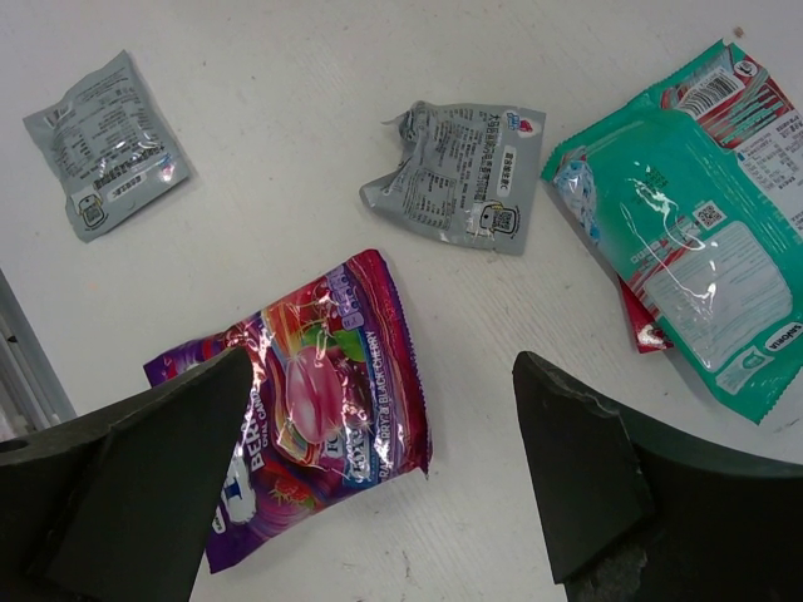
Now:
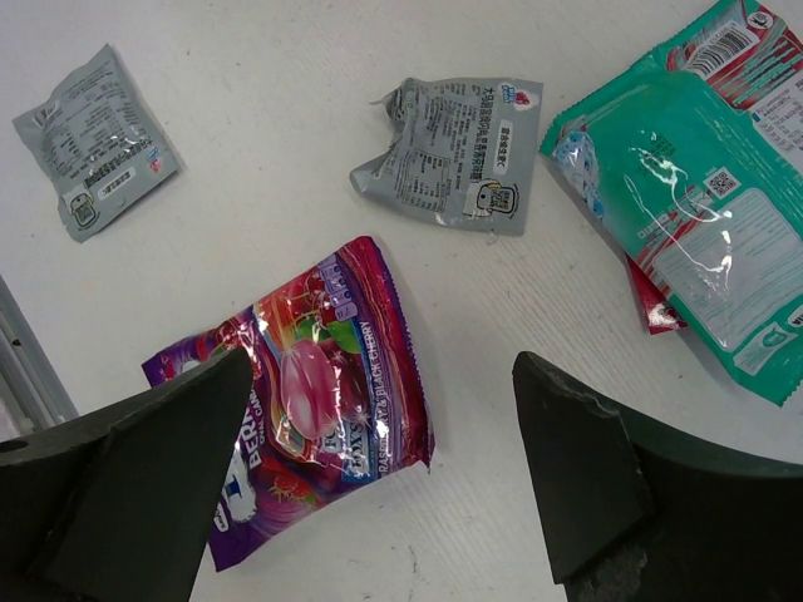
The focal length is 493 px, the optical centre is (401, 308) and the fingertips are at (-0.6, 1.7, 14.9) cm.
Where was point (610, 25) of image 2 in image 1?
[609, 63]
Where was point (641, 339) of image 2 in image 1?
[630, 357]
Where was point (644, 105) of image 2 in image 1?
[639, 140]
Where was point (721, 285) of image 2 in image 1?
[706, 309]
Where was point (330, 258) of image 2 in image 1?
[338, 269]
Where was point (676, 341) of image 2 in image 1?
[663, 361]
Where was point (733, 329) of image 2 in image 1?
[716, 350]
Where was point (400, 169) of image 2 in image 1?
[409, 187]
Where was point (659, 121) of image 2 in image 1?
[653, 154]
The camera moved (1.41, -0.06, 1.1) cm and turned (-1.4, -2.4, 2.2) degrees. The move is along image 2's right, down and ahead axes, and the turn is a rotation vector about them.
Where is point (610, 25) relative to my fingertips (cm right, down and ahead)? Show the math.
In image 1: (609, 63)
Lens distortion: small
Corrected for the turn = (609, 63) rotated by (1.4, 2.4, -2.2) degrees = (626, 35)
Parallax in x = 626 − 610 = 16 px
Pixels from centre = 626 − 401 = 225 px
Depth = (focal length × move right − pixels from centre × move ahead) / parallax = (493 × 1.41 − 225 × 1.1) / 16 = (695.13 − 247.5) / 16 = 447.63 / 16 = 28.0 cm
Right of the camera ≈ 12.0 cm
Down from the camera ≈ -16.3 cm
From the fingertips = (right, down, depth) − fingertips = (12.0, -16.3, 28.0) − (-0.6, 1.7, 14.9) = (12.6, -18.0, 13.1) cm
Between the fingers? no
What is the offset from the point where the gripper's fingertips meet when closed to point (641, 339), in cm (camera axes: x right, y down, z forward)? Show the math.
In image 1: (630, 357)
Lens distortion: small
Corrected for the turn = (630, 357) rotated by (1.4, 2.4, -2.2) degrees = (657, 336)
Parallax in x = 657 − 641 = 16 px
Pixels from centre = 657 − 401 = 256 px
Depth = (focal length × move right − pixels from centre × move ahead) / parallax = (493 × 1.41 − 256 × 1.1) / 16 = (695.13 − 281.6) / 16 = 413.53 / 16 = 25.8 cm
Right of the camera = (x − centre x) × depth / focal length = (641 − 401) × 25.8 / 493 = 12.6 cm
Down from the camera = (y − centre y) × depth / focal length = (339 − 308) × 25.8 / 493 = 1.6 cm
From the fingertips = (right, down, depth) − fingertips = (12.6, 1.6, 25.8) − (-0.6, 1.7, 14.9) = (13.2, -0.1, 10.9) cm
Between the fingers? no
